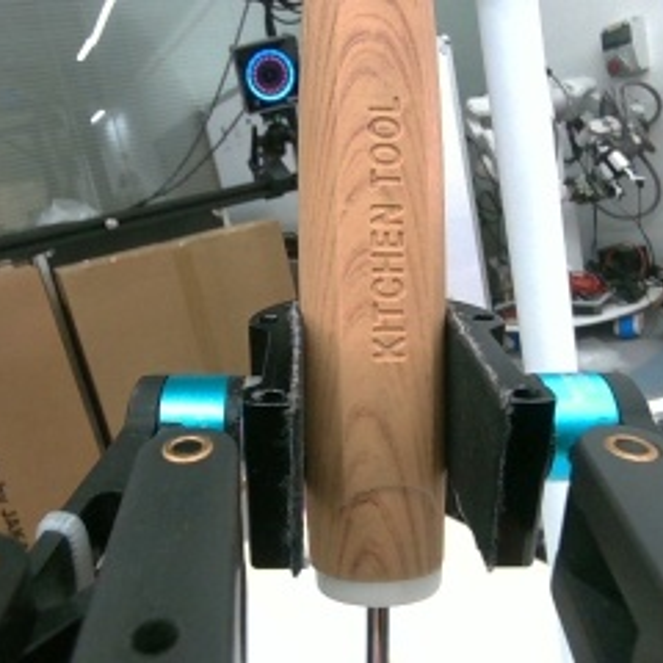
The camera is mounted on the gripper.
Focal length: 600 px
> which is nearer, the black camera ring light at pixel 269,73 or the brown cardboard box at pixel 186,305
The black camera ring light.
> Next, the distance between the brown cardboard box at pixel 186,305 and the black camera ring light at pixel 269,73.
~94.3 centimeters.
